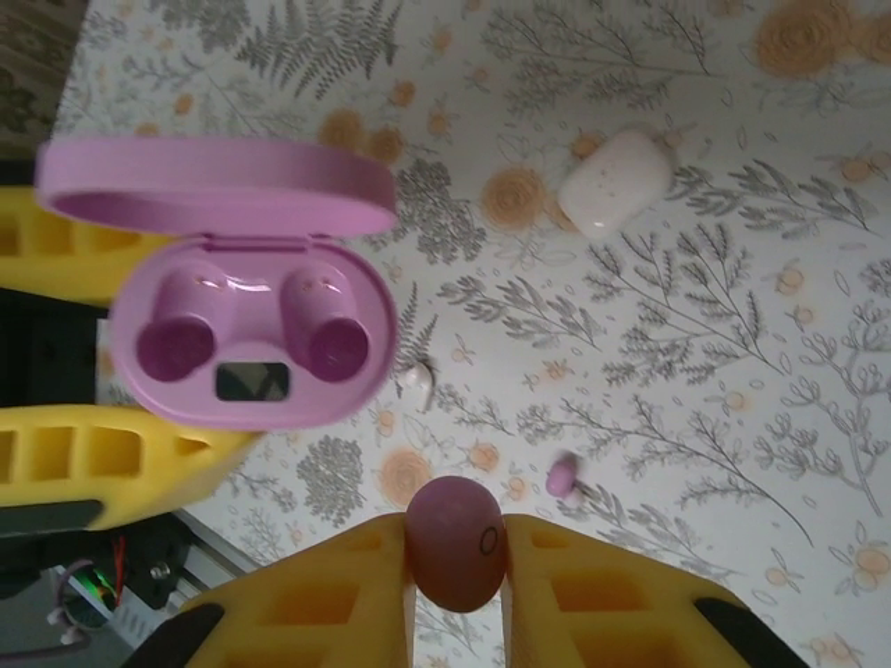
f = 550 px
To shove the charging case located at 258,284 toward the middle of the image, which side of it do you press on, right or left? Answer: left
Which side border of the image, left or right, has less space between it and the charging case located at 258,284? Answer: left
